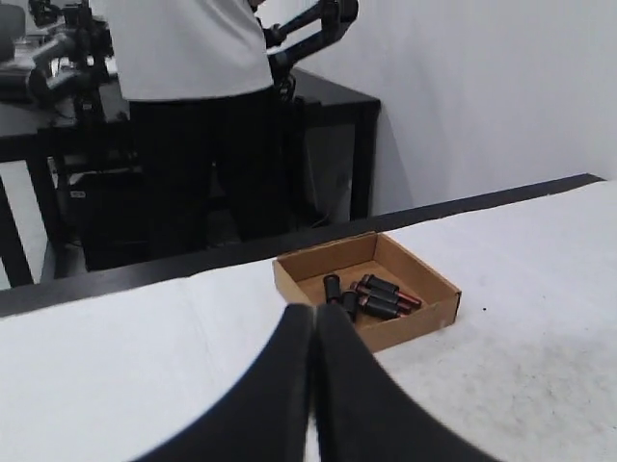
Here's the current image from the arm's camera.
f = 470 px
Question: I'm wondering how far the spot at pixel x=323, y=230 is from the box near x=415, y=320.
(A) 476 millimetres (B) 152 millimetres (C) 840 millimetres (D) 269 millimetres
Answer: D

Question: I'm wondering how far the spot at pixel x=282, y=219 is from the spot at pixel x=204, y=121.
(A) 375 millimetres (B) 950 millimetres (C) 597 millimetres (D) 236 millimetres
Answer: A

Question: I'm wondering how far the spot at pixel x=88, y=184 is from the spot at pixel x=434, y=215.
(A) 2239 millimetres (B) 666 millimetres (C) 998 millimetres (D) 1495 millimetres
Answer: D

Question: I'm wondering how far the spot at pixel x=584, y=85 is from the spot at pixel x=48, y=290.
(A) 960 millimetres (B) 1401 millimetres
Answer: A

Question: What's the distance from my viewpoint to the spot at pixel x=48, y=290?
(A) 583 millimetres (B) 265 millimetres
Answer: A

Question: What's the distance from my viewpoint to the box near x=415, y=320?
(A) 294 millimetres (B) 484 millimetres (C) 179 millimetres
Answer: B

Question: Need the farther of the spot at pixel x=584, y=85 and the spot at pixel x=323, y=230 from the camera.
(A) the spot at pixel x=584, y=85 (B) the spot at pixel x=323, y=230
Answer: A

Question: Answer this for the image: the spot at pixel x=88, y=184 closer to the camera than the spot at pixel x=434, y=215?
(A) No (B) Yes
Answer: A

